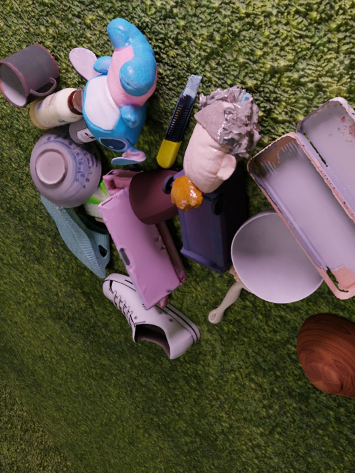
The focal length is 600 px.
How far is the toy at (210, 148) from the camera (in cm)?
78.1
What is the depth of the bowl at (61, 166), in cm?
108.8
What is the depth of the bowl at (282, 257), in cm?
83.7
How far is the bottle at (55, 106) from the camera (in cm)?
103.0
